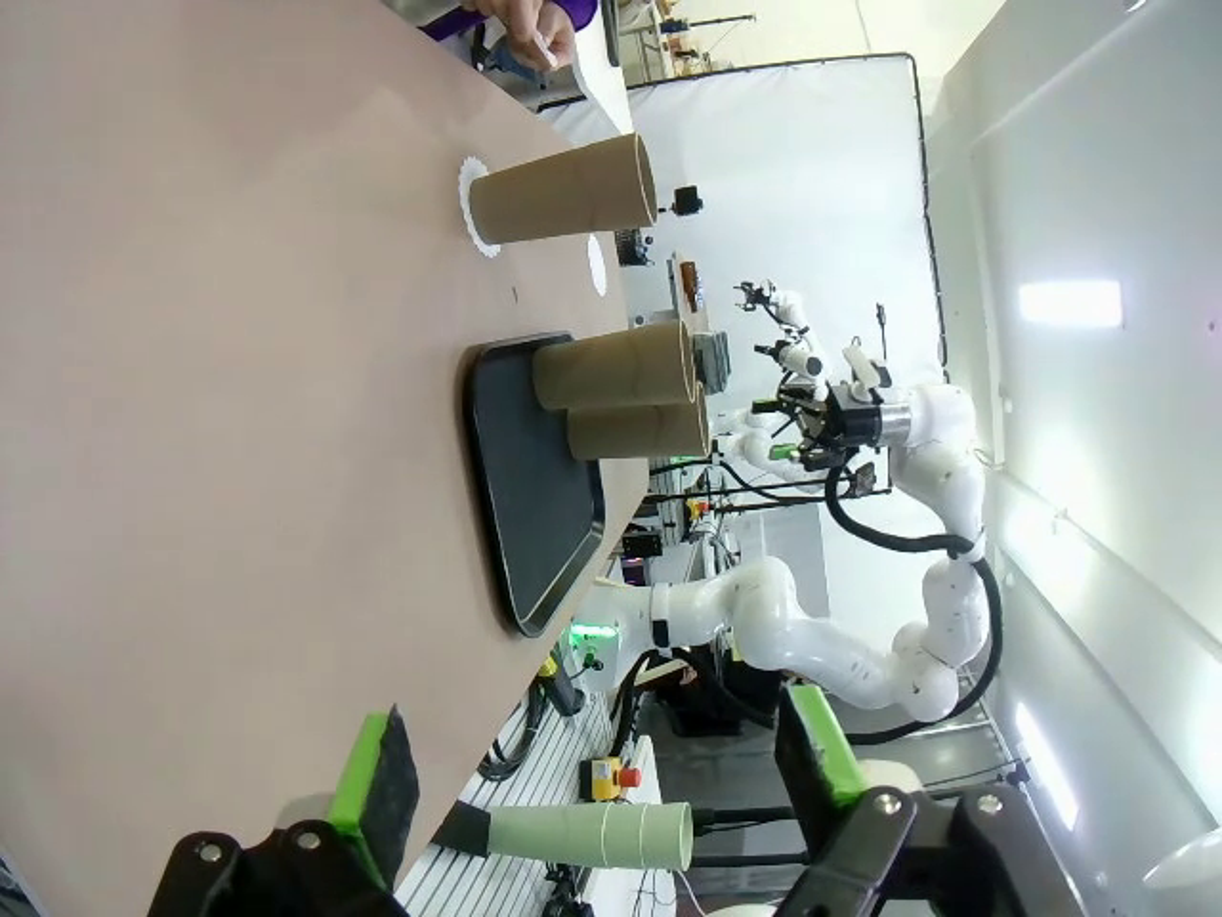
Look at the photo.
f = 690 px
Question: I'd like to know the width of the cups. [cm]
Answer: 7.0 centimetres

Question: Whats the length of the cups
[cm]
Answer: 16.1 centimetres

